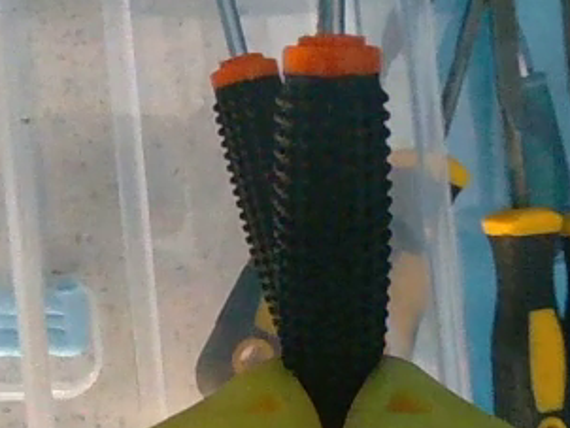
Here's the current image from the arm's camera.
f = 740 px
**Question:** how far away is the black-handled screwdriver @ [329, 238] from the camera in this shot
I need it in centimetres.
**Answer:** About 8.9 cm

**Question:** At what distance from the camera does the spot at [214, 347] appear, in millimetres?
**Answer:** About 145 mm

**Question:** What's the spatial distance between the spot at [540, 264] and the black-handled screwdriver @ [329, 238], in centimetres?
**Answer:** About 9.2 cm

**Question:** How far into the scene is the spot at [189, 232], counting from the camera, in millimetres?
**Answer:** About 231 mm

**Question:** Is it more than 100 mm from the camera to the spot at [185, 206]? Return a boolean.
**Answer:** True

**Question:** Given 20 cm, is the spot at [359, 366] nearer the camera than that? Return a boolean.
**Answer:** True

